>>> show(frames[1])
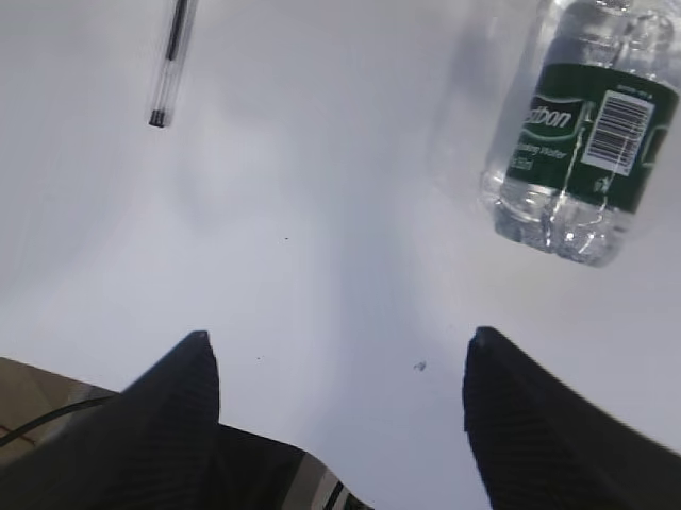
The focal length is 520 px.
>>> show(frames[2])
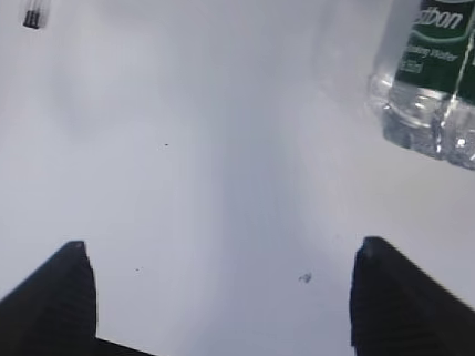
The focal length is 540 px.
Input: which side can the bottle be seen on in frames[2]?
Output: right
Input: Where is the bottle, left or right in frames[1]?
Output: right
